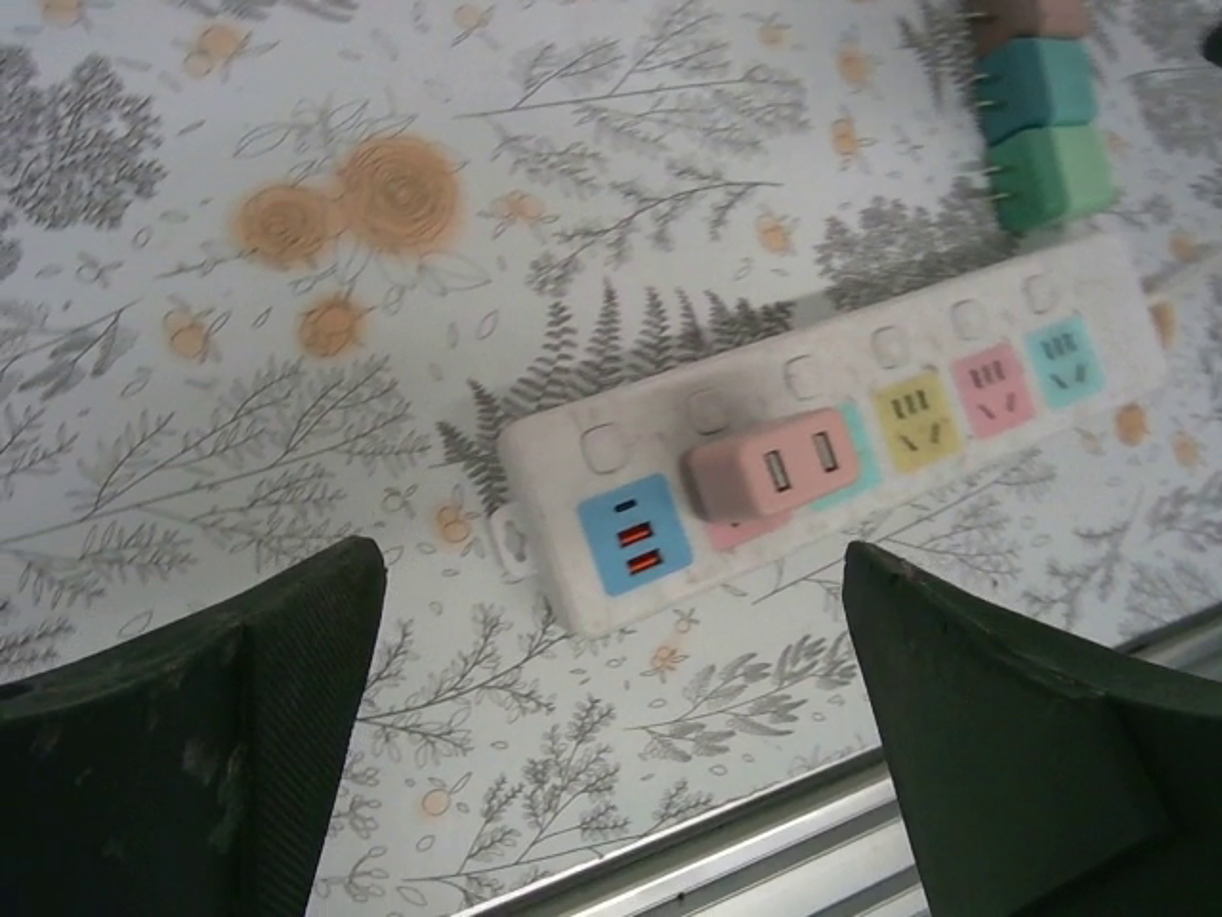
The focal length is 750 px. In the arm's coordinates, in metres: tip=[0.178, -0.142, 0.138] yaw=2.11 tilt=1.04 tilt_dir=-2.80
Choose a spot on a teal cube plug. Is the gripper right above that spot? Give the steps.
Teal cube plug: pixel (1035, 86)
Where the gripper would land: (503, 559)
Offset right in the image ≈ 0.233 m
Offset up in the image ≈ 0.212 m
Image right, in the arm's axes = (cos(yaw), sin(yaw)) = (cos(2.11), sin(2.11)) = (-0.513, 0.858)
Image up, in the arm's axes = (-sin(yaw), cos(yaw)) = (-0.858, -0.513)
Move = offset right * image right + offset up * image up = 0.233 * (-0.513, 0.858) + 0.212 * (-0.858, -0.513) = (-0.301, 0.091) m
New position = tip + move = (0.178, -0.142) + (-0.301, 0.091) = (-0.123, -0.051) m
Distance to move = sqrt((-0.301)^2 + 0.091^2) = 0.314 m
Lined up (within 0.02 m)? 0.314 >= 0.02, so no
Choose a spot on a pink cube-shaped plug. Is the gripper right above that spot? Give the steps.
Pink cube-shaped plug: pixel (774, 465)
Where the gripper would land: (503, 559)
Offset right in the image ≈ 0.069 m
Offset up in the image ≈ 0.028 m
Image right, in the arm's axes = (cos(yaw), sin(yaw)) = (cos(2.11), sin(2.11)) = (-0.513, 0.858)
Image up, in the arm's axes = (-sin(yaw), cos(yaw)) = (-0.858, -0.513)
Move = offset right * image right + offset up * image up = 0.069 * (-0.513, 0.858) + 0.028 * (-0.858, -0.513) = (-0.059, 0.045) m
New position = tip + move = (0.178, -0.142) + (-0.059, 0.045) = (0.119, -0.097) m
Distance to move = sqrt((-0.059)^2 + 0.045^2) = 0.074 m
Lined up (within 0.02 m)? 0.074 >= 0.02, so no
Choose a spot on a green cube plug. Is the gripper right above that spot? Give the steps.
Green cube plug: pixel (1053, 172)
Where the gripper would land: (503, 559)
Offset right in the image ≈ 0.240 m
Offset up in the image ≈ 0.172 m
Image right, in the arm's axes = (cos(yaw), sin(yaw)) = (cos(2.11), sin(2.11)) = (-0.513, 0.858)
Image up, in the arm's axes = (-sin(yaw), cos(yaw)) = (-0.858, -0.513)
Move = offset right * image right + offset up * image up = 0.240 * (-0.513, 0.858) + 0.172 * (-0.858, -0.513) = (-0.271, 0.118) m
New position = tip + move = (0.178, -0.142) + (-0.271, 0.118) = (-0.093, -0.024) m
Distance to move = sqrt((-0.271)^2 + 0.118^2) = 0.296 m
Lined up (within 0.02 m)? 0.296 >= 0.02, so no
